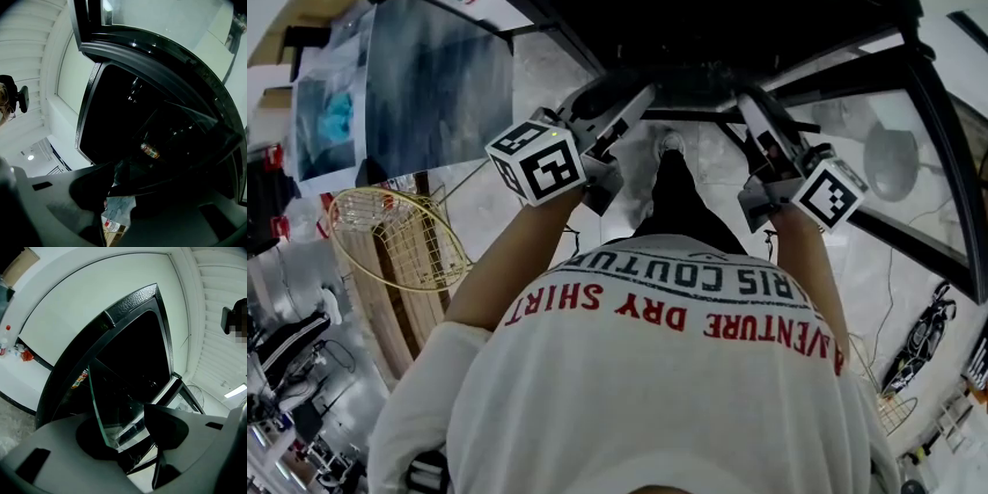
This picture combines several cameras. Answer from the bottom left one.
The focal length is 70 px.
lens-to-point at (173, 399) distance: 279 mm.
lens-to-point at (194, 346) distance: 1392 mm.
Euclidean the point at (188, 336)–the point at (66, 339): 2212 mm.
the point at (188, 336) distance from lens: 1262 mm.
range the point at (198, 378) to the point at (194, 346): 2004 mm.
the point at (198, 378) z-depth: 2290 mm.
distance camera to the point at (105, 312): 70 mm.
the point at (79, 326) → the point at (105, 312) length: 509 mm.
